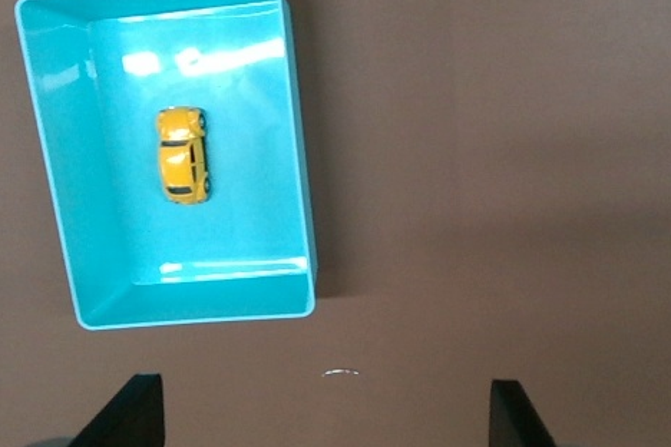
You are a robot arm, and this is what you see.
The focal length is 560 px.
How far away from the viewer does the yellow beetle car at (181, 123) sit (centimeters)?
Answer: Roughly 58.3 cm.
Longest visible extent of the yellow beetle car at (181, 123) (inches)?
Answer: Roughly 4.0 in.
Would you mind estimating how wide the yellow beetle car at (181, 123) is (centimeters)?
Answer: Roughly 4.7 cm.
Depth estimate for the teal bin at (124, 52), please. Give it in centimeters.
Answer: Roughly 59.5 cm.
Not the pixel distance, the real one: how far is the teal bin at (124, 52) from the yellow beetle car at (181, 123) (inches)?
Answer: Roughly 4.1 in.
